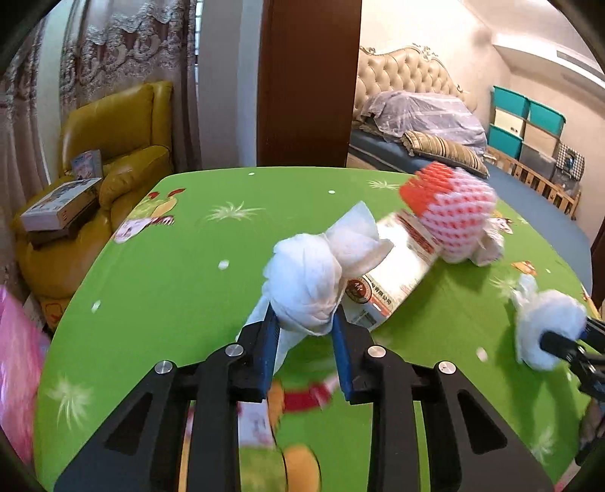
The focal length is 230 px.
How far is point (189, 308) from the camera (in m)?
0.172
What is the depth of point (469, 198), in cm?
15.3
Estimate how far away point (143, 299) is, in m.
0.172
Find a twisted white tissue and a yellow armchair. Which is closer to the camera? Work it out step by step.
Twisted white tissue: pixel (309, 268), depth ≈ 9.7 cm
Yellow armchair: pixel (129, 125), depth ≈ 86.3 cm
Depths: 9.7 < 86.3
Closer to the camera: twisted white tissue
